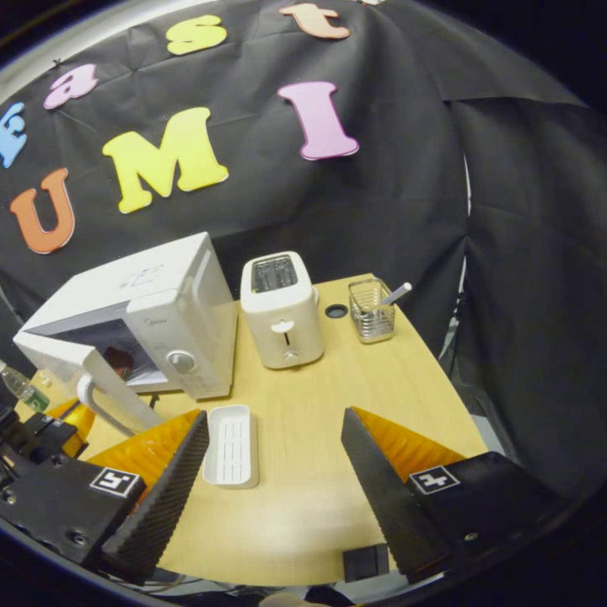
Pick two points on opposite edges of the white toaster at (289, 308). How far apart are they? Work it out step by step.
True span: about 12.0 cm
Opposite edges: (244, 318), (316, 303)
Span in the image = sqrt((316 - 244)^2 + (318 - 303)^2) = 74 px
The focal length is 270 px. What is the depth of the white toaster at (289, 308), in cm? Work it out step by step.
Depth = focal length * true span / span in the image = 270 * 12.0 / 74 = 43.8 cm
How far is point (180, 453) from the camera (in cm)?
9.7
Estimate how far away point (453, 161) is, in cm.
54.3
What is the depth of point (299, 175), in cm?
64.9
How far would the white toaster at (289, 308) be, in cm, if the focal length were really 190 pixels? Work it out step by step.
Depth = focal length * true span / span in the image = 190 * 12.0 / 74 = 30.8 cm
